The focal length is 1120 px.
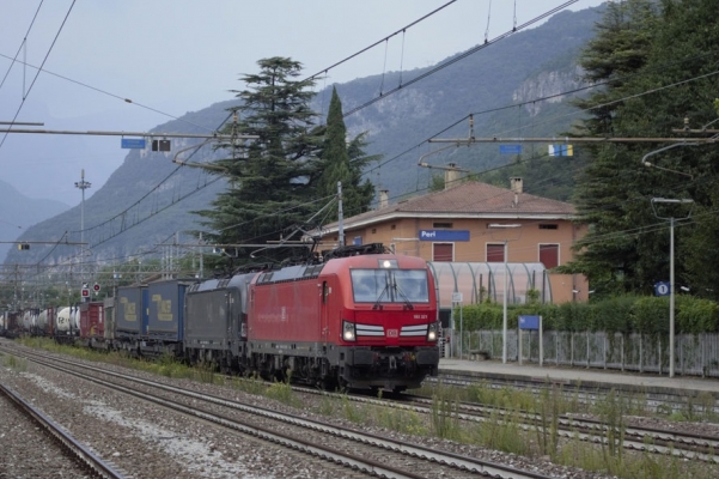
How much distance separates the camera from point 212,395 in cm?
2660

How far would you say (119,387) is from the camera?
1191 inches

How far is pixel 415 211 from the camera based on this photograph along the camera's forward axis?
2389 inches

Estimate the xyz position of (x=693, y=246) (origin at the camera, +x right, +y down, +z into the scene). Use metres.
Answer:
(10.20, 0.20, 34.54)

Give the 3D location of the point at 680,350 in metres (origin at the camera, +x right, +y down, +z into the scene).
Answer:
(10.26, 3.54, 36.11)

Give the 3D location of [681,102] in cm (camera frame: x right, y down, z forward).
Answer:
(1196, -509, 4204)

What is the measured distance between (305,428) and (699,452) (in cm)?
669

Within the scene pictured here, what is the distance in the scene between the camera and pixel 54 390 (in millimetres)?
29509

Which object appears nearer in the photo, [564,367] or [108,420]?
[108,420]

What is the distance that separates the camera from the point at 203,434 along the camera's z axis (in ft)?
58.9

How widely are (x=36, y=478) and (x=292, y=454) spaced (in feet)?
11.1

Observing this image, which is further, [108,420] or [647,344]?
[647,344]

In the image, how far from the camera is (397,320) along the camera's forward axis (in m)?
24.7

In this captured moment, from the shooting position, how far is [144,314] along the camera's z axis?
49949mm

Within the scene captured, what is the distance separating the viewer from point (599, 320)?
40573mm

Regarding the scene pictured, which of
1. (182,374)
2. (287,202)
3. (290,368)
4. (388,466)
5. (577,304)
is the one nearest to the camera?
(388,466)

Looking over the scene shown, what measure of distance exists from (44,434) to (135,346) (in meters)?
34.2

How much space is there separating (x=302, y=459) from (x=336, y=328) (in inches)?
406

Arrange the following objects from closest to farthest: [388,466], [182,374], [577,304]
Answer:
1. [388,466]
2. [182,374]
3. [577,304]

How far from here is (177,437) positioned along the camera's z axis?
17591mm

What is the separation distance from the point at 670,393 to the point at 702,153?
49.9ft

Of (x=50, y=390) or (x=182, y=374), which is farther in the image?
(x=182, y=374)

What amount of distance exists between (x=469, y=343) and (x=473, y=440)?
35903 millimetres
